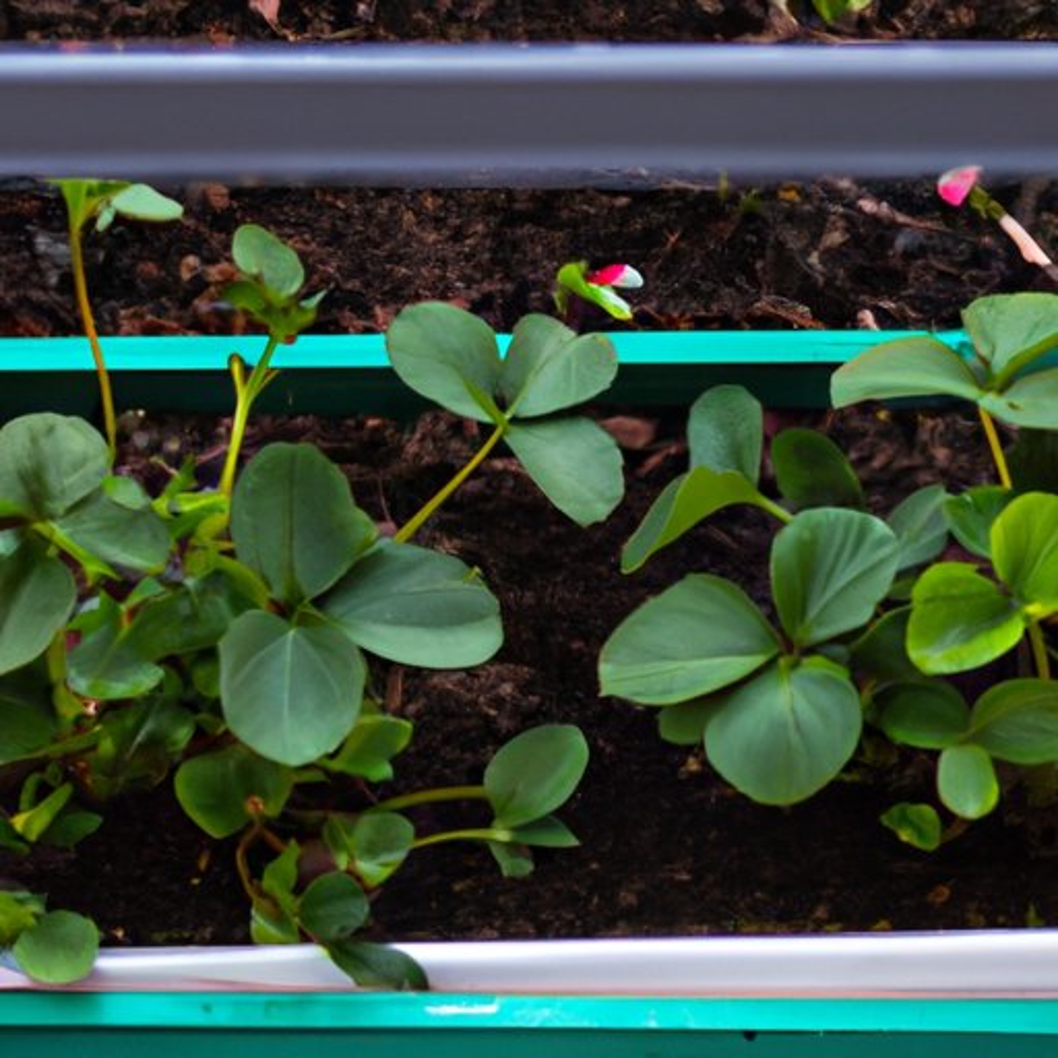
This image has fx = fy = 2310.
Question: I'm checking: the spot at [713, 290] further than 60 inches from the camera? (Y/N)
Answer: N

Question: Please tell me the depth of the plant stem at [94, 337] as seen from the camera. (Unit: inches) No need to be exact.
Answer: 23 inches

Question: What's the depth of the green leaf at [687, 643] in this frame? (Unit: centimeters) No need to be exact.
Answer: 51 centimeters

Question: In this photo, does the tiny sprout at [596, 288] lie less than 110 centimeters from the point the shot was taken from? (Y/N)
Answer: Y

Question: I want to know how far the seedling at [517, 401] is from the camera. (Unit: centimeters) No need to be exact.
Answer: 53 centimeters

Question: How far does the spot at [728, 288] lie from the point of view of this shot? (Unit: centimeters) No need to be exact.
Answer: 67 centimeters

